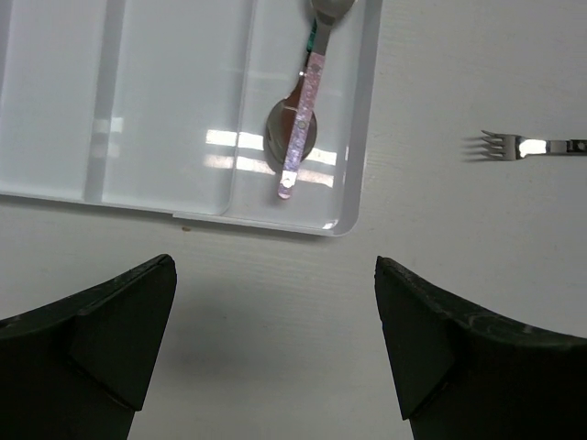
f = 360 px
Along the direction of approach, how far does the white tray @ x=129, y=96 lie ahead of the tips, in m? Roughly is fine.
0.17 m.
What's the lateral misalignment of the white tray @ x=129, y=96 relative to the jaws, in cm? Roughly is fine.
12 cm left.
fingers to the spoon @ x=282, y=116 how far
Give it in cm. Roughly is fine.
17 cm.
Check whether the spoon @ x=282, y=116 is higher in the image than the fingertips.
Yes.
